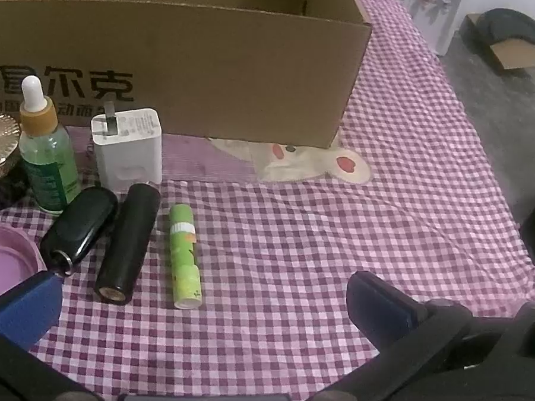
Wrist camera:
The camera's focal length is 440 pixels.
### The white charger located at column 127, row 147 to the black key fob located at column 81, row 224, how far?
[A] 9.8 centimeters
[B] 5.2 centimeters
[B] 5.2 centimeters

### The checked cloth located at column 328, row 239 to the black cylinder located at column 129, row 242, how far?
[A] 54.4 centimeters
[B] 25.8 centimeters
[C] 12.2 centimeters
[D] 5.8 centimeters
[C] 12.2 centimeters

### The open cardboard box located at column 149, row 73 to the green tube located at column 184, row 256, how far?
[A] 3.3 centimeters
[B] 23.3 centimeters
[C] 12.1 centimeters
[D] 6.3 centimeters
[C] 12.1 centimeters

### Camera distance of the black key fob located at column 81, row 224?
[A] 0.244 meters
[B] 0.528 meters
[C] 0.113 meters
[A] 0.244 meters

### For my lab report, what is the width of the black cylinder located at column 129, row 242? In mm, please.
22 millimeters

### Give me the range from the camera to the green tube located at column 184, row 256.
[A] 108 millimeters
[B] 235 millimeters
[B] 235 millimeters

